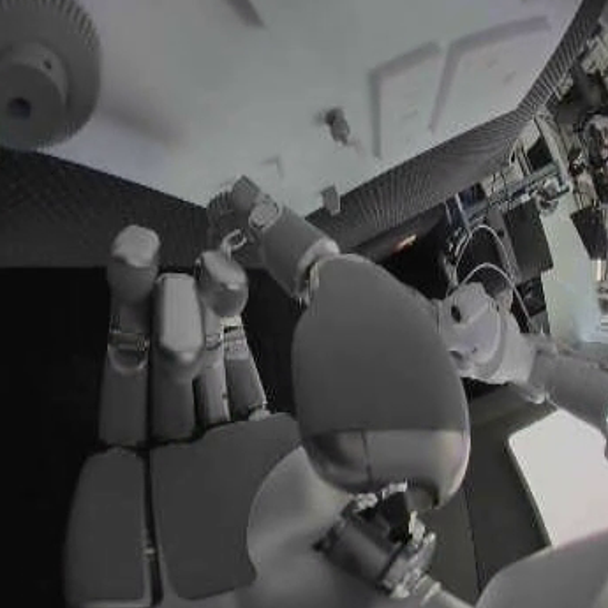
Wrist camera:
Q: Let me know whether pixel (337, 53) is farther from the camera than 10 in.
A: no
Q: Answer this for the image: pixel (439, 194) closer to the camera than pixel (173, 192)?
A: no
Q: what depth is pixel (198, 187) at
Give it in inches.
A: 6.4 in
